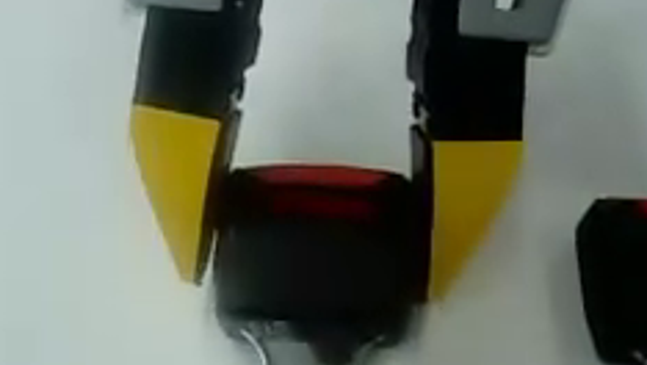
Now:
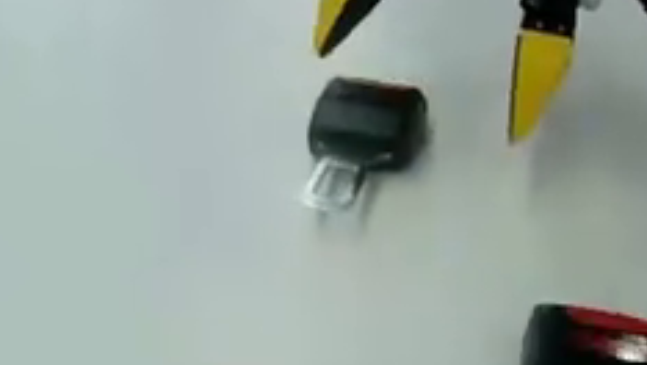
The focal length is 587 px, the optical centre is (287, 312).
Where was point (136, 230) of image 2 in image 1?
[73, 169]
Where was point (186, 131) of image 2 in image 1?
[117, 46]
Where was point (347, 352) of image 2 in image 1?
hidden
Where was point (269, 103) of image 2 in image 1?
out of view
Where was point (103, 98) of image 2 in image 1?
[12, 26]
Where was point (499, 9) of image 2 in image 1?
out of view
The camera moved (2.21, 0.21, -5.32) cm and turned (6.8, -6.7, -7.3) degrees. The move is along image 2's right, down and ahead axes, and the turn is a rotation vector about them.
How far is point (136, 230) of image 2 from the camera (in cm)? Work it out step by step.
Match in image 1: (73, 169)
Lens distortion: too large to triangulate
Estimated depth ≈ 26.8 cm
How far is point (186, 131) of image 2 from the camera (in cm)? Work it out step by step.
Match in image 1: (117, 46)
Lens distortion: too large to triangulate
Estimated depth ≈ 31.5 cm
